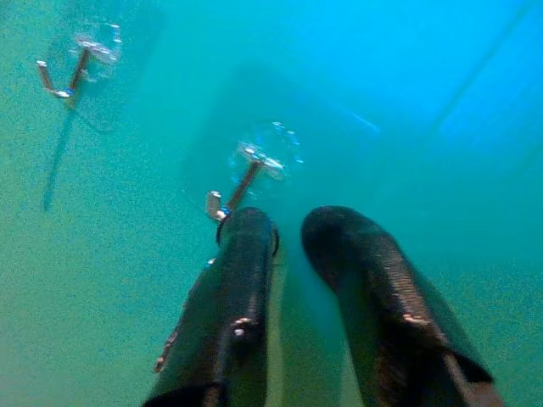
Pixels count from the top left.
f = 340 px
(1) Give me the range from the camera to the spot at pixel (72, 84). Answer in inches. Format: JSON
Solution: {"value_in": 5.8}
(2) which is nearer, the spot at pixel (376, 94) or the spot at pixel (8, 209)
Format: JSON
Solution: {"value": "spot at pixel (376, 94)"}
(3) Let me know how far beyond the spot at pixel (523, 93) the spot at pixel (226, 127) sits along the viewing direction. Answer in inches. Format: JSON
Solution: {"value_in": 1.1}
